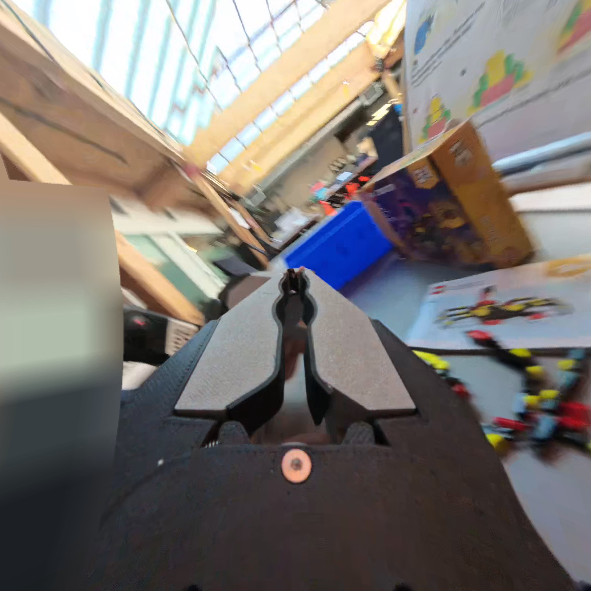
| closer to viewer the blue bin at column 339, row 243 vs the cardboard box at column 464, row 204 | the cardboard box |
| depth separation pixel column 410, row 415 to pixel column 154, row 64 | 169.4 inches |
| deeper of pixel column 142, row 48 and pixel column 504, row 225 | pixel column 142, row 48 |
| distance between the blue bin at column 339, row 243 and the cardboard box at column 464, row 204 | 10.6 inches |
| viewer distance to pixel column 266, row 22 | 192.4 inches |
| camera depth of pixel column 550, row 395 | 5.5 inches |
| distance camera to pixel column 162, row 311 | 43.6 inches |
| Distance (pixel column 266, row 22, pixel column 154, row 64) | 93.0 inches |
